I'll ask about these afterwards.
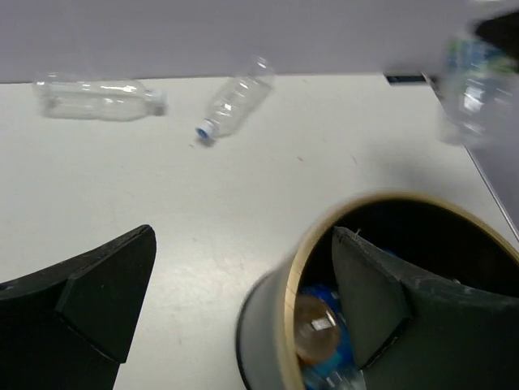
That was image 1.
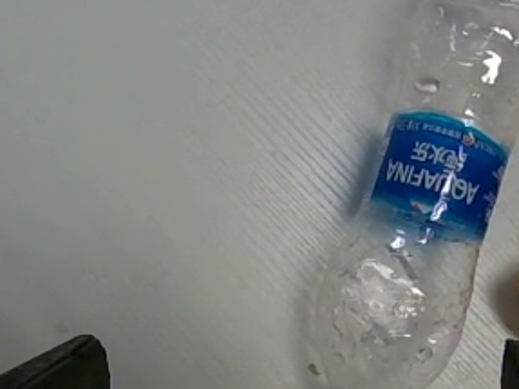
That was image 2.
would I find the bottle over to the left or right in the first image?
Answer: left
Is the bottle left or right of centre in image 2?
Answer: right
